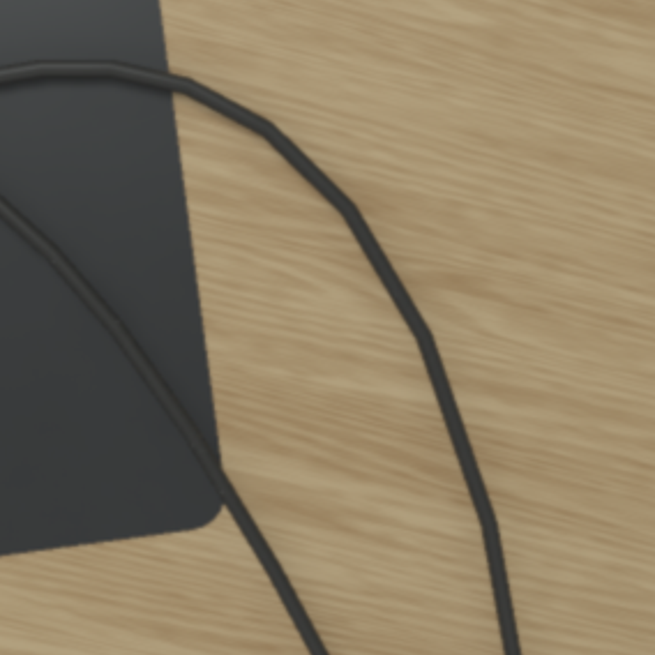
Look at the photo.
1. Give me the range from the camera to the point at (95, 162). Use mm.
352 millimeters
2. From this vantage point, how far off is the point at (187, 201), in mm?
357 millimeters
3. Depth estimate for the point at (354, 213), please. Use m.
0.358 meters
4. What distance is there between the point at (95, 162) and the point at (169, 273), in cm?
4.0 centimeters
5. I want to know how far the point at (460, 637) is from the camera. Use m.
0.382 meters
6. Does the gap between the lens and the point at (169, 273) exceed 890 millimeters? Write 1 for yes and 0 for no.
0
